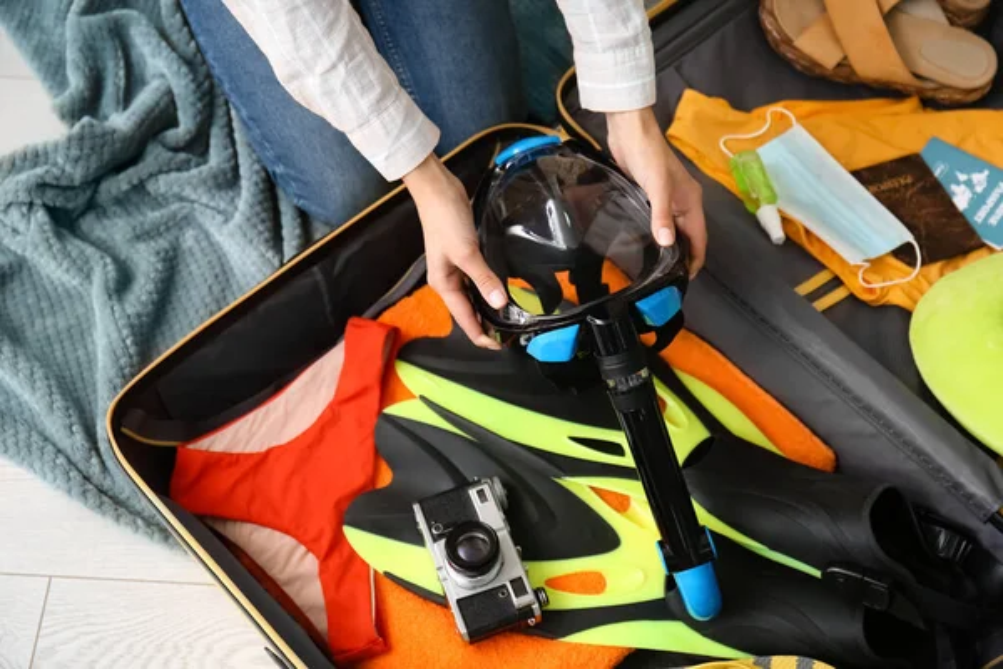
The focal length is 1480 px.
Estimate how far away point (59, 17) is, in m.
1.581
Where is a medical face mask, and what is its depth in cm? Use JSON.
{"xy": [829, 198], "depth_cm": 135.0}
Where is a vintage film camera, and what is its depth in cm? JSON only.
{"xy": [478, 559], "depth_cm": 113.2}
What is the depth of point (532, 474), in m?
1.211
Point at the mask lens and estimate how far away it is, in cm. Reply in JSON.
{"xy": [565, 231], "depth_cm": 118.8}
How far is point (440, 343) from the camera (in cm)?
128.4
